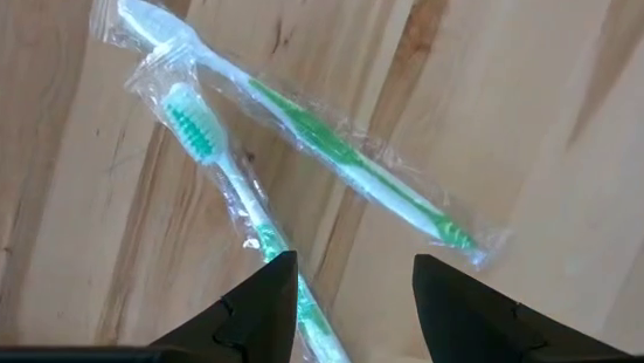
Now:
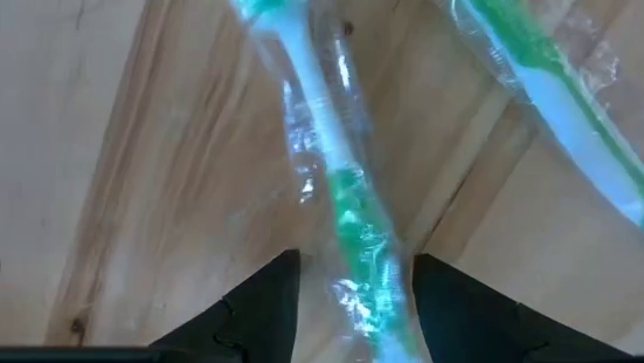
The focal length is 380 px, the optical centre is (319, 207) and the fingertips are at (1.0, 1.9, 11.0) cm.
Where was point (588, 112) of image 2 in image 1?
[383, 181]
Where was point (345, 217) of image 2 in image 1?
[268, 250]
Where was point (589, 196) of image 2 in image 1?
[408, 228]
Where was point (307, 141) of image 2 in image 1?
[239, 208]
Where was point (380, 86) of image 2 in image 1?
[273, 183]
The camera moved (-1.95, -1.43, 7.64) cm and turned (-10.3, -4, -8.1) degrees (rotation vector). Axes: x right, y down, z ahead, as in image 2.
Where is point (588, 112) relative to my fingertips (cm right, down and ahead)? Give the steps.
Match in image 1: (383, 181)
Lens distortion: small
Without the rotation = (383, 181) rotated by (10.3, 4, 8.1) degrees = (421, 122)
Disparity in x = 421 - 588 = -167 px
Pixels from centre = 421 - 319 = 102 px
Depth = (focal length × move right - pixels from centre × move ahead) / disparity = (380 × (-1.95) - 102 × 7.64) / (-167) = (-741 - 779.28) / (-167) = -1520.28 / (-167) = 9.1 cm
Right of the camera = (x - centre x) × depth / focal length = (588 - 319) × 9.1 / 380 = 6.4 cm
Down from the camera = (y - centre y) × depth / focal length = (112 - 207) × 9.1 / 380 = -2.3 cm
Offset = (right, down, depth) - fingertips = (6.4, -2.3, 9.1) - (1.0, 1.9, 11.0) = (5.4, -4.2, -1.9) cm
Between the fingers? no
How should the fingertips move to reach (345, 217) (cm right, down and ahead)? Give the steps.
Match in image 1: (268, 250)
Lens distortion: small
Without the rotation = (268, 250) rotated by (10.3, 4, 8.1) degrees = (294, 176)
Disparity in x = 294 - 345 = -51 px
Pixels from centre = 294 - 319 = -25 px
Depth = (focal length × move right - pixels from centre × move ahead) / disparity = (380 × (-1.95) - (-25) × 7.64) / (-51) = (-741 - (-191)) / (-51) = -550 / (-51) = 10.8 cm
Right of the camera = (x - centre x) × depth / focal length = (345 - 319) × 10.8 / 380 = 0.7 cm
Down from the camera = (y - centre y) × depth / focal length = (217 - 207) × 10.8 / 380 = 0.3 cm
Offset = (right, down, depth) - fingertips = (0.7, 0.3, 10.8) - (1.0, 1.9, 11.0) = (-0.3, -1.6, -0.2) cm
Between the fingers? maybe
